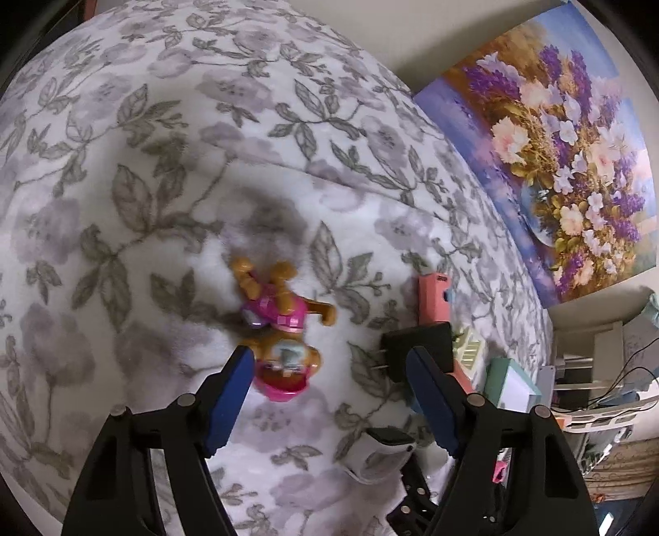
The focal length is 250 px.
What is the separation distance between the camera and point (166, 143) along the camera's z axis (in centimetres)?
12.8

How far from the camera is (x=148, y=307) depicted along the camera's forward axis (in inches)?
4.69

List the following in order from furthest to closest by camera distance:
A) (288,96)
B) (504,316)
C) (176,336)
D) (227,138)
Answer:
(504,316)
(288,96)
(227,138)
(176,336)

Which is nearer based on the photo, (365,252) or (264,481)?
(264,481)

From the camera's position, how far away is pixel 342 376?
17.6 centimetres

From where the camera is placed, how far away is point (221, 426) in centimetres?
6.7

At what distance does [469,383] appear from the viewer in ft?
0.644

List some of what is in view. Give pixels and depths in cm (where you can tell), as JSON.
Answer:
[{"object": "floral blanket", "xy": [164, 205], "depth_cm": 13.0}, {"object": "flower painting", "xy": [556, 165]}]

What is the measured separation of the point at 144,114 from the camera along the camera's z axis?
12.3 cm

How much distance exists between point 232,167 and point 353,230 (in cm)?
10.6

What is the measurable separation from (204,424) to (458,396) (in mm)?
83

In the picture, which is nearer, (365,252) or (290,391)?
(290,391)

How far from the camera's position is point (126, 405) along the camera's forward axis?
10.0cm

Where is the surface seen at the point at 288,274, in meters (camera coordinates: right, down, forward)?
(-0.023, -0.005, 0.147)

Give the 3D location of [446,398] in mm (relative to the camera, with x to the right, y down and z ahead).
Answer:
(40, 39, 73)

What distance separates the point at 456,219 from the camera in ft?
0.946

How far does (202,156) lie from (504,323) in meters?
0.439

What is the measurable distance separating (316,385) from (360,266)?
0.317 feet
